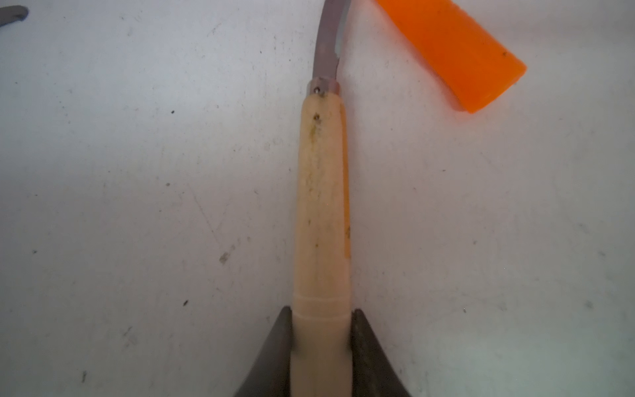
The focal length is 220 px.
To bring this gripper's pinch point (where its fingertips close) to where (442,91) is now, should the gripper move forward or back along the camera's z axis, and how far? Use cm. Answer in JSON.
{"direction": "forward", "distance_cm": 1.8}

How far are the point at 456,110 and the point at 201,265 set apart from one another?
142mm

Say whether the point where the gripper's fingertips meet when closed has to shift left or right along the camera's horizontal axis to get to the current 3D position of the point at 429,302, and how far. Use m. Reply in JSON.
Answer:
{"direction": "right", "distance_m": 0.048}

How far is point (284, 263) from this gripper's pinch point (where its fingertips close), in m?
0.027

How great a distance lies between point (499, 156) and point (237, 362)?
149 millimetres

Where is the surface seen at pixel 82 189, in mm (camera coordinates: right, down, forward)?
(-119, -2, 112)

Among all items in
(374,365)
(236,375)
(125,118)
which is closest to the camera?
(374,365)

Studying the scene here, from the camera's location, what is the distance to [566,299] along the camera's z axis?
9.5 centimetres

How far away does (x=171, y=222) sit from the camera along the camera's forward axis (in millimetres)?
107

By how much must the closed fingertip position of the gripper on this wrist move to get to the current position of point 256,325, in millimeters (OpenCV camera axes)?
(-28, 4, 4)

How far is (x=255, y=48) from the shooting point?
0.402ft

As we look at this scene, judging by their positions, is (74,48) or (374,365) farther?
(74,48)

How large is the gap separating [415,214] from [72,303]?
163 millimetres

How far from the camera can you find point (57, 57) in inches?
4.98

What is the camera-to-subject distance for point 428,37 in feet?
0.335

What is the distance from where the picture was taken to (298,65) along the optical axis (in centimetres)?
11.9

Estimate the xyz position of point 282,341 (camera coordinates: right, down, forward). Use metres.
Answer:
(-0.012, 0.046, 0.074)

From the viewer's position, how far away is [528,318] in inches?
3.71

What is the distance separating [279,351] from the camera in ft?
0.230

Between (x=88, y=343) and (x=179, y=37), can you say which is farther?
(x=179, y=37)

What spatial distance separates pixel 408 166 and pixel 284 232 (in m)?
0.067

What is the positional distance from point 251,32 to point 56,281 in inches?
5.95

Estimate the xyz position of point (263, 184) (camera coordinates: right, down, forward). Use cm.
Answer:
(-2.7, -0.5, 10.9)

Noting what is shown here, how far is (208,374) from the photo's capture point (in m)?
0.096

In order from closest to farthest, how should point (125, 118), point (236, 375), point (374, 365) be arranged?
point (374, 365) → point (236, 375) → point (125, 118)

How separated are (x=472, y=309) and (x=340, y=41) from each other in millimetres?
133
